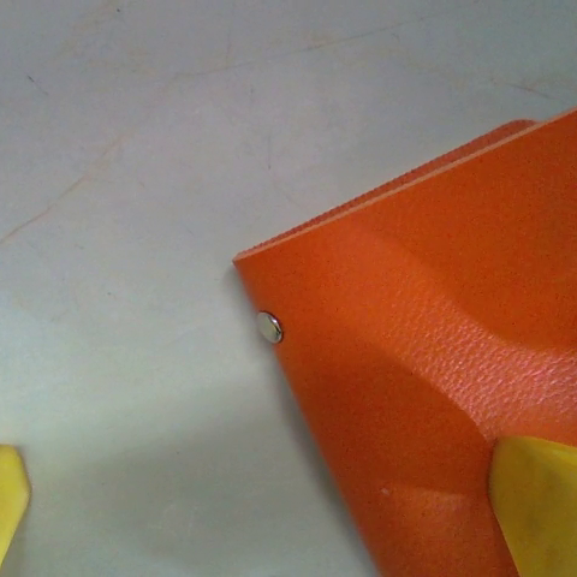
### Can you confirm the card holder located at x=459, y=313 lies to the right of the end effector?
yes

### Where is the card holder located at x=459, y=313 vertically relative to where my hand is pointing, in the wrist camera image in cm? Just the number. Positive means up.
3.2

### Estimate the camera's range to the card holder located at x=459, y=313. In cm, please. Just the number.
8.3

